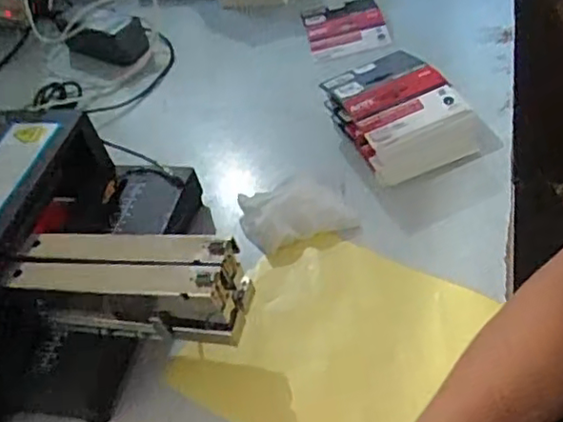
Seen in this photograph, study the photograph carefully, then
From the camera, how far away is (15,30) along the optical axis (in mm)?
1020

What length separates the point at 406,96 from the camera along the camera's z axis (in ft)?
2.027

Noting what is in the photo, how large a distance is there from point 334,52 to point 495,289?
397 mm

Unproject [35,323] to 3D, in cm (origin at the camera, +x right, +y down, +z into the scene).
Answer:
(-19.4, 8.9, 51.4)

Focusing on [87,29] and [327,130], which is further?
[87,29]

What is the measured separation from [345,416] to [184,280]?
0.162 m

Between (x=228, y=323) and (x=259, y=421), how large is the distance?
85 mm

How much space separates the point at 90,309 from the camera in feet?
1.682

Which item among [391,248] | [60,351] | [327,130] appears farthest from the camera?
[327,130]

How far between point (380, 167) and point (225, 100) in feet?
0.833

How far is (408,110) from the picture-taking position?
609 millimetres

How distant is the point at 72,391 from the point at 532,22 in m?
0.820

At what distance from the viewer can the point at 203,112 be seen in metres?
0.769

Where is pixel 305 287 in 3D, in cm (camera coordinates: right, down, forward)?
(2.1, 6.8, 56.9)

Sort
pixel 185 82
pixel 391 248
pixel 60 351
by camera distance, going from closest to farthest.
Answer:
1. pixel 60 351
2. pixel 391 248
3. pixel 185 82

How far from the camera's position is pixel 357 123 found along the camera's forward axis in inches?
24.33

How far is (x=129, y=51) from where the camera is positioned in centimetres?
93.6

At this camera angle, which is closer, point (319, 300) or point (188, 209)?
point (319, 300)

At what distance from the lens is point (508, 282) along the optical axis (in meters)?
0.536

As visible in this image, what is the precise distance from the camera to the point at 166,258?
47.9 centimetres

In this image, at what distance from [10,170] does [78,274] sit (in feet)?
0.485

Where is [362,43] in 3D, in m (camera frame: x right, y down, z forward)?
(0.102, -0.210, 0.808)
